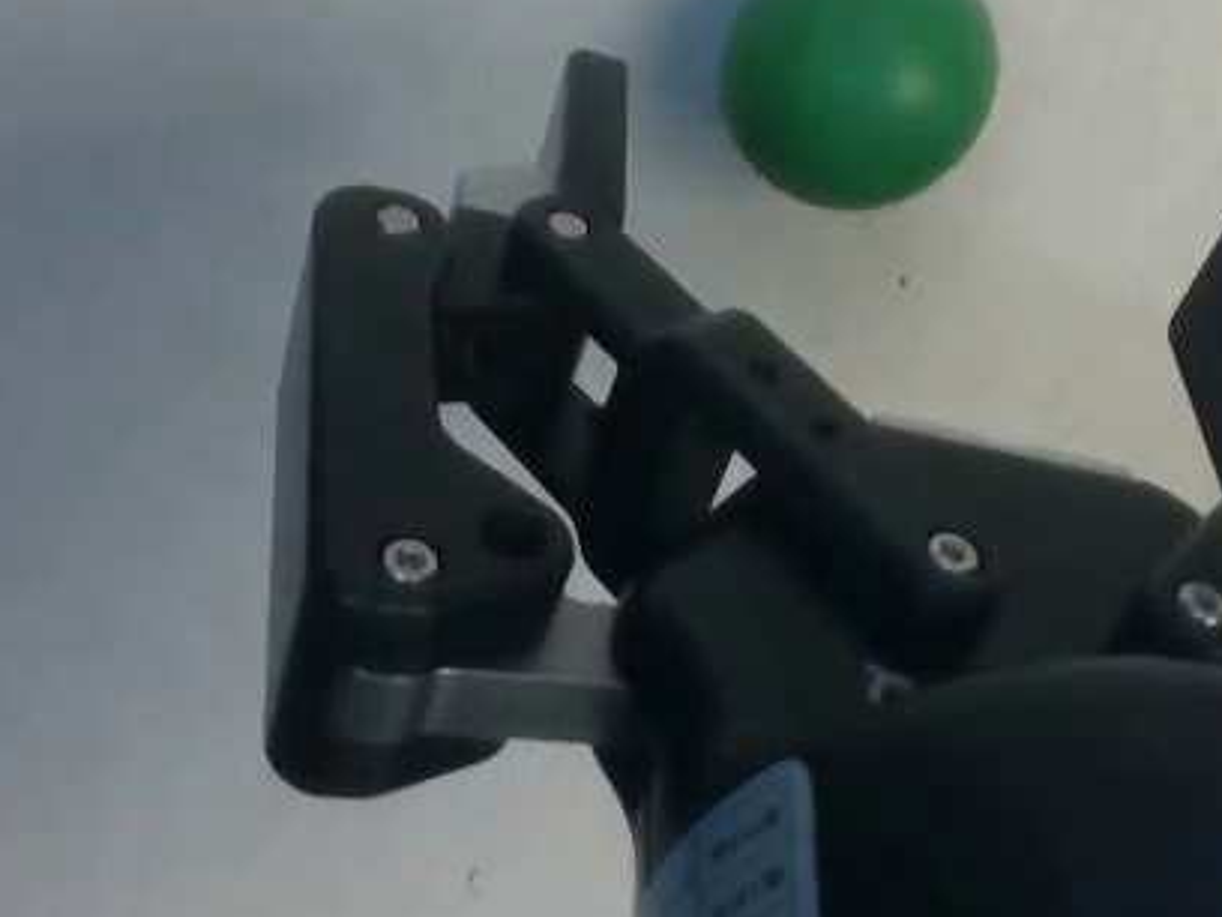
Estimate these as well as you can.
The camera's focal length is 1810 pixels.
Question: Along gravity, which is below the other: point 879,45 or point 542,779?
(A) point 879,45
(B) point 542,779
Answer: (B)

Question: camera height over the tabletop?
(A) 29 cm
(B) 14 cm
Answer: (A)

